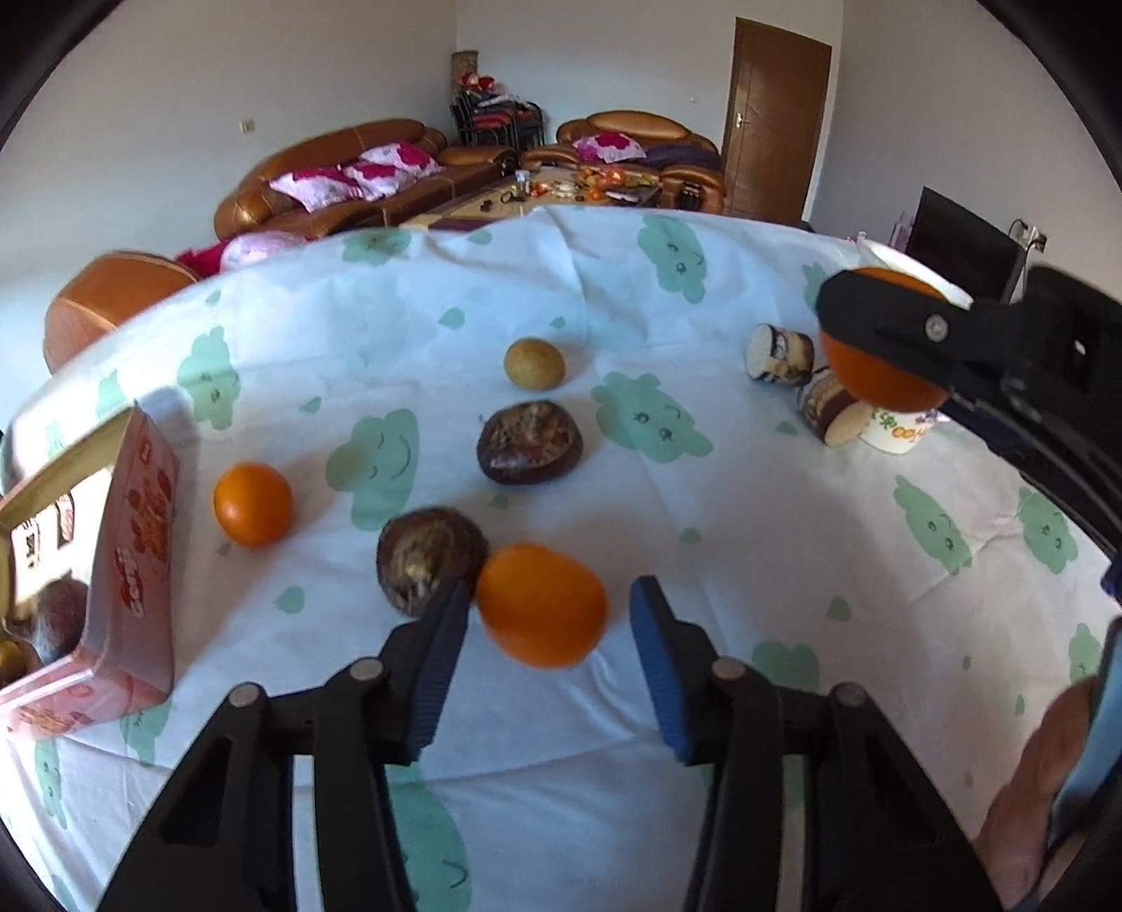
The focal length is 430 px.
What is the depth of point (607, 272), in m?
0.219
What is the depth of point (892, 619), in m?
0.128
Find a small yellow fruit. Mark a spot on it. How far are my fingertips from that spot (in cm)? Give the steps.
Where the fingertips would meet: pixel (547, 591), depth ≈ 13.1 cm
Small yellow fruit: pixel (535, 365), depth ≈ 19.8 cm
Ahead = object depth - fingertip depth = 19.8 - 13.1 = 6.7 cm
Right of the fingertips ≈ -0.6 cm
Down from the fingertips ≈ -8.8 cm
Straight-line distance = √(ahead² + right² + down²) = √(6.7² + (-0.6)² + (-8.8)²) = 11.1 cm
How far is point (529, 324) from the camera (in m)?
0.220
